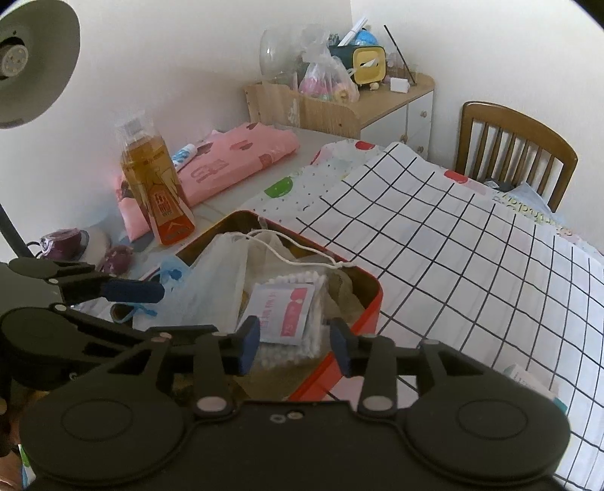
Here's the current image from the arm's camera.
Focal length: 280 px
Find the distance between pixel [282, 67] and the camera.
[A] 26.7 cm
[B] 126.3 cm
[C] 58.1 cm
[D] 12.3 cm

[C] 58.1 cm

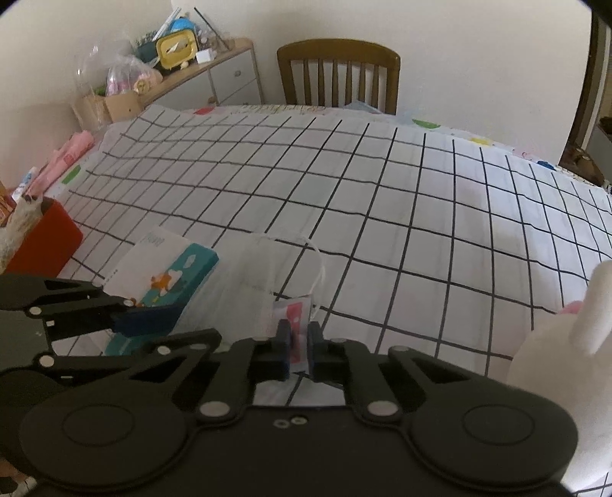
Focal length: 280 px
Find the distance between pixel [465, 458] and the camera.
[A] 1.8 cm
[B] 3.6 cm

[B] 3.6 cm

